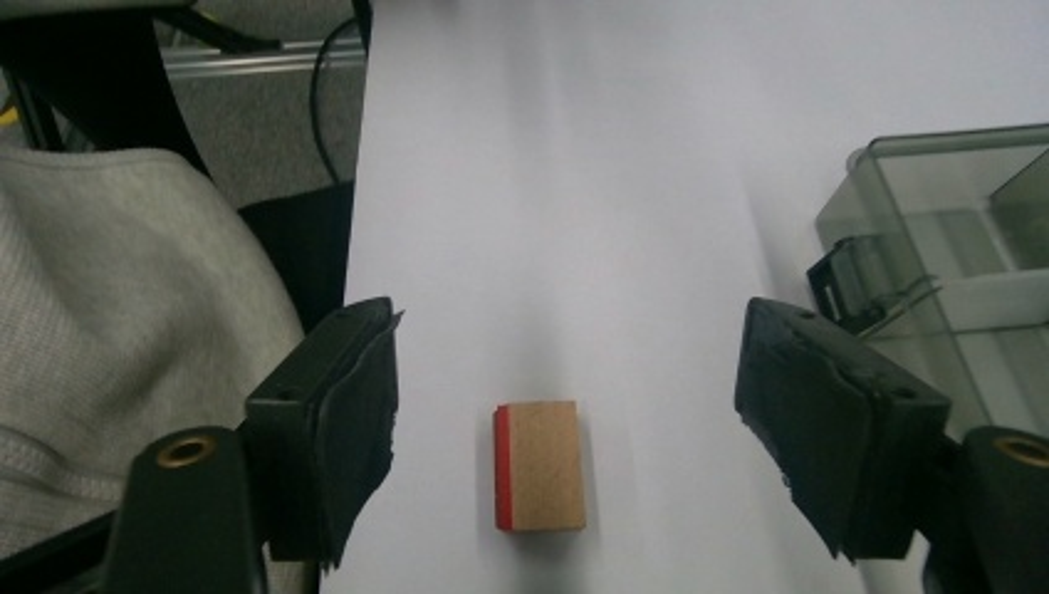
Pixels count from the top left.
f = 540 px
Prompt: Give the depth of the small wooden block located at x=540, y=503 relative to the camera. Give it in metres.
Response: I'd say 0.147 m.

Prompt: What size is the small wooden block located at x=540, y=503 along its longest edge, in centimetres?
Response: close to 3.4 cm

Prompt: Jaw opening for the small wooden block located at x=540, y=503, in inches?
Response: Best guess: 0.9 in.

